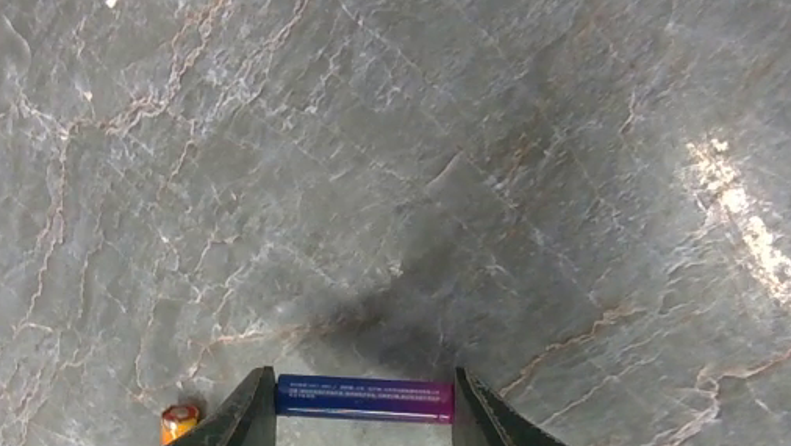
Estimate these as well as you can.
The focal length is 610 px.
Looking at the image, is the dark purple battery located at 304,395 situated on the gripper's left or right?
Left.
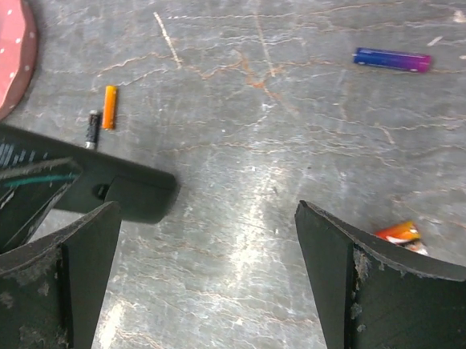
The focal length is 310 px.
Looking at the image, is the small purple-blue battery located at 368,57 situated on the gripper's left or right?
Right.
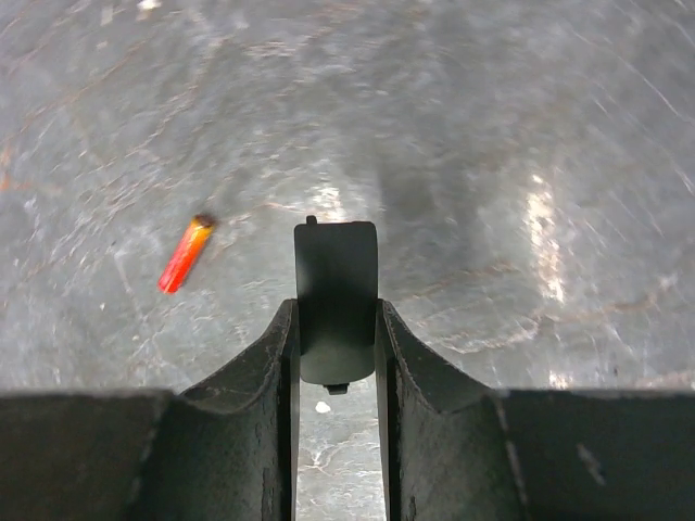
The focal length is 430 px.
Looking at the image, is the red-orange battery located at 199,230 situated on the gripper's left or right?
Left.
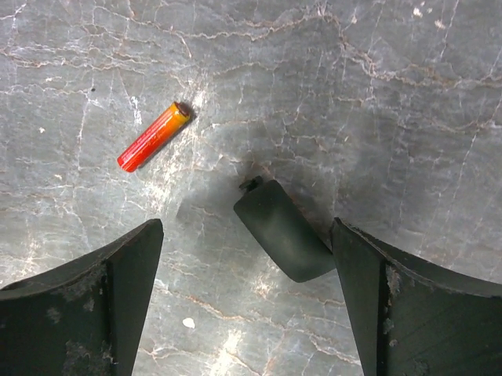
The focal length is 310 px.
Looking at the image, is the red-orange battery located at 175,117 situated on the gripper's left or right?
Left.
